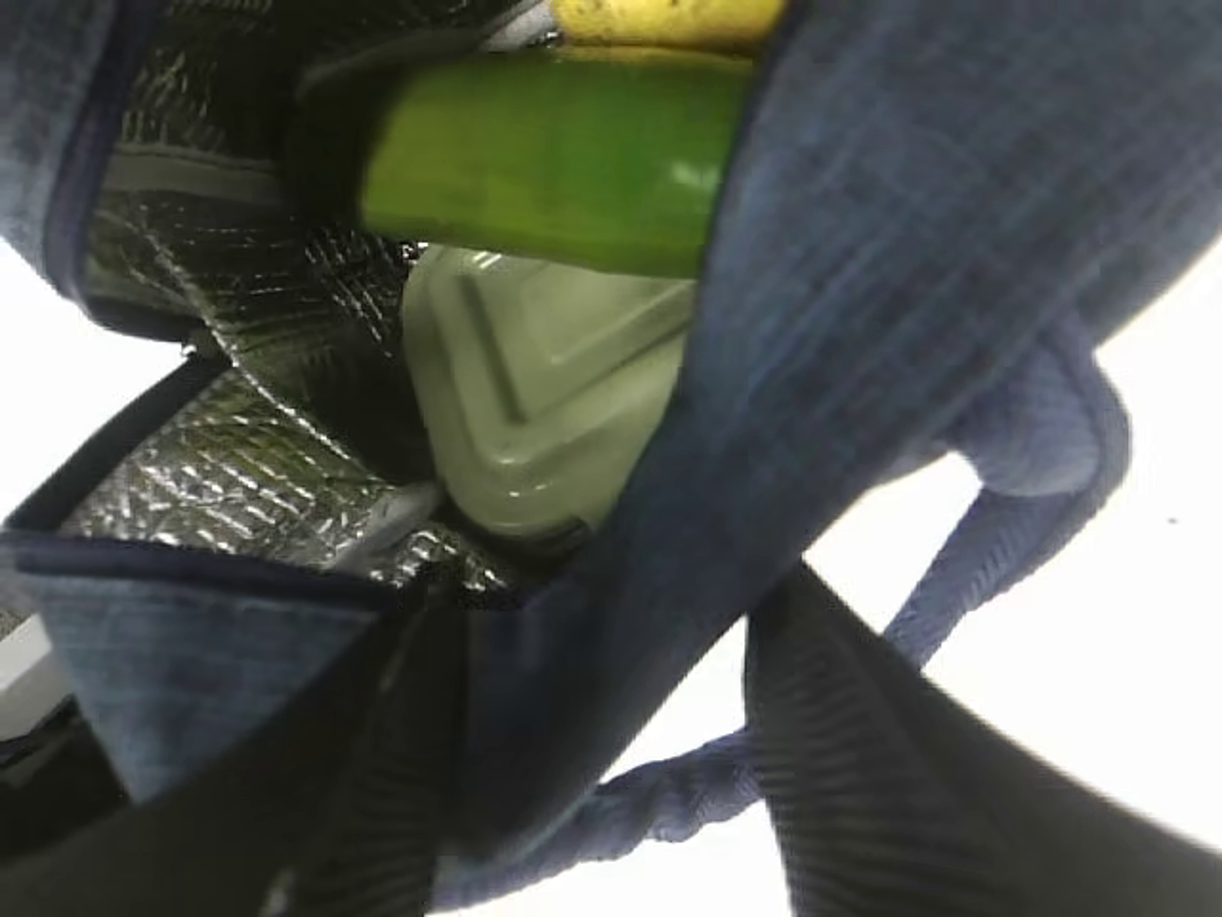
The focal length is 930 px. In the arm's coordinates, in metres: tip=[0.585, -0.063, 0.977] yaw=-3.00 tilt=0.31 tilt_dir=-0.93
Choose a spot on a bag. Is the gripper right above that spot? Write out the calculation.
Bag: pixel (358, 705)
Spot straight below the gripper: (606, 620)
Offset right in the image ≈ -0.016 m
Offset up in the image ≈ 0.006 m (measured parallel to the ground, though from here the point appears below the landing spot)
Image right, in the arm's axes = (cos(yaw), sin(yaw)) = (cos(-3.00), sin(-3.00)) = (-0.990, -0.141)
Image up, in the arm's axes = (-sin(yaw), cos(yaw)) = (0.141, -0.990)
Move = offset right × image right + offset up × image up = -0.016 × (-0.990, -0.141) + 0.006 × (0.141, -0.990) = (0.017, -0.004) m
New position = tip + move = (0.585, -0.063) + (0.017, -0.004) = (0.602, -0.067) m
Length of the move = √(0.017² + (-0.004)²) = 0.017 m
Lined up (within 0.02 m)? 0.017 < 0.02, so yes
